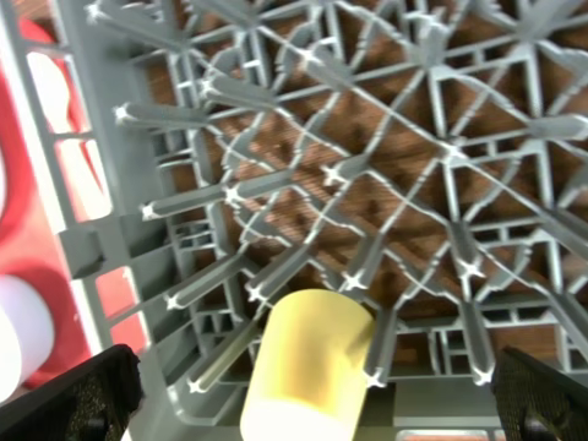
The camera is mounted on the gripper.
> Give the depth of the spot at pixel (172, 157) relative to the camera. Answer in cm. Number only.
29.8
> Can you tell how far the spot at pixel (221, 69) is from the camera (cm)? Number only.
26.3
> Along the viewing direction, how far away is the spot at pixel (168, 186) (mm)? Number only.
304
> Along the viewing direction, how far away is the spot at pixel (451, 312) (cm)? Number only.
26.1
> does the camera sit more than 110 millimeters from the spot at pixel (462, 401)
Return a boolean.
true
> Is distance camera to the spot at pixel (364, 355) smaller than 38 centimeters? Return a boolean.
true
